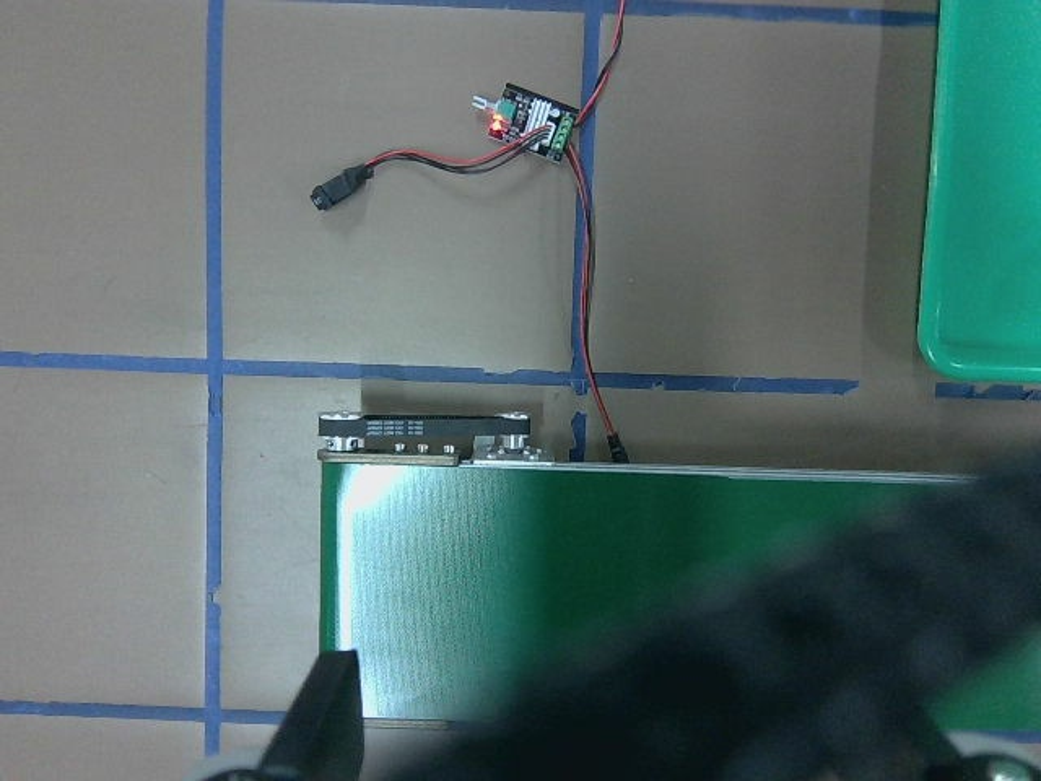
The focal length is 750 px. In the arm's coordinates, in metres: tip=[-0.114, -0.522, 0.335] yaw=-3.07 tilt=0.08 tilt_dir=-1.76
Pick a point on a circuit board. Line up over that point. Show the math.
Circuit board: pixel (522, 113)
Spot straight below the gripper: (541, 476)
Gap right in the picture ≈ -0.005 m
Gap up in the picture ≈ 0.224 m
Picture right, in the arm's axes = (cos(yaw), sin(yaw)) = (cos(-3.07), sin(-3.07)) = (-0.997, -0.072)
Picture up, in the arm's axes = (-sin(yaw), cos(yaw)) = (0.072, -0.997)
Move = gap right × picture right + gap up × picture up = -0.005 × (-0.997, -0.072) + 0.224 × (0.072, -0.997) = (0.021, -0.223) m
Goal = tip + move = (-0.114, -0.522) + (0.021, -0.223) = (-0.093, -0.745) m
Distance to move = √(0.021² + (-0.223)²) = 0.224 m
Lined up before moving (within 0.02 m)? 0.224 ≥ 0.02, so no
